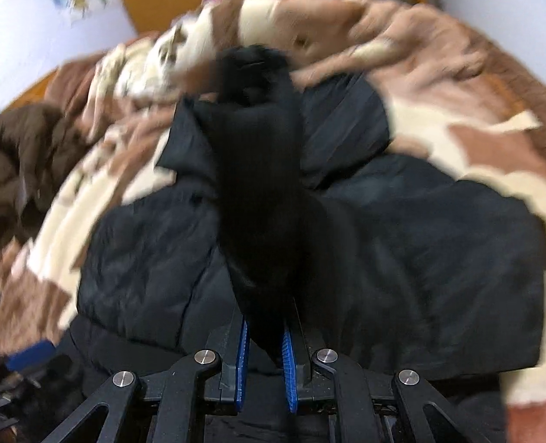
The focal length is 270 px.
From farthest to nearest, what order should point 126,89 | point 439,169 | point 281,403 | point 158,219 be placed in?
point 126,89 > point 158,219 > point 439,169 > point 281,403

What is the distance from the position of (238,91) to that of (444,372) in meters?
0.17

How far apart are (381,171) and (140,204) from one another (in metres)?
0.30

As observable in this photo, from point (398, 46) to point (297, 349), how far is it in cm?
59.0

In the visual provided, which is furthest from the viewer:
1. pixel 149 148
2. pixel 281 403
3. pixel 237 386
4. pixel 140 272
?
pixel 149 148

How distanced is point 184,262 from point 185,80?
0.45 metres

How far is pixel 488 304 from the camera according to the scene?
117 mm

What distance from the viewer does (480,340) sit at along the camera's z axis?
0.11 metres

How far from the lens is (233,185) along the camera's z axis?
6.6 centimetres

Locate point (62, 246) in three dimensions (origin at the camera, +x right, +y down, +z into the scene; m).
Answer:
(-0.392, 0.041, 0.385)

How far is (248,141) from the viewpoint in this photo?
0.06m

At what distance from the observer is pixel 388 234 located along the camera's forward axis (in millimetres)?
168

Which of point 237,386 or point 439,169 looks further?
point 439,169

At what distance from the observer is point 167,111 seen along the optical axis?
1.766 feet

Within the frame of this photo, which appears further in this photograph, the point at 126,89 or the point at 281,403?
the point at 126,89

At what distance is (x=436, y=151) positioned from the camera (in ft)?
0.94

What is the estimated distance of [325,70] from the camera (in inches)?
17.39

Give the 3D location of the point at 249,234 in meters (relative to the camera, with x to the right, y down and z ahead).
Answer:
(-0.006, 0.003, 0.072)

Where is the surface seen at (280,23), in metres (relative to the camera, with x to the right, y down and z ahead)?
(0.018, -0.384, 0.414)

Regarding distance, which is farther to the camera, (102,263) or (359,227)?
(102,263)

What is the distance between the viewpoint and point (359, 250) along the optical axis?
160 millimetres

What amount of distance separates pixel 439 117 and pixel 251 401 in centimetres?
43.0

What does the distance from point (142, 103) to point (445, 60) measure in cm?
71.1
